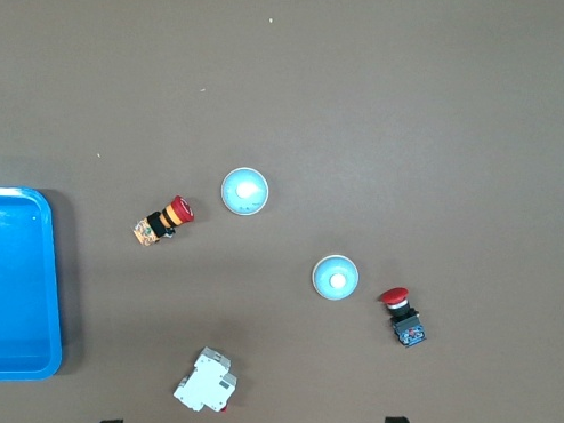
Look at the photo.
**How wide is the white breaker from the gripper's point of view? In inches, please.**
2.4

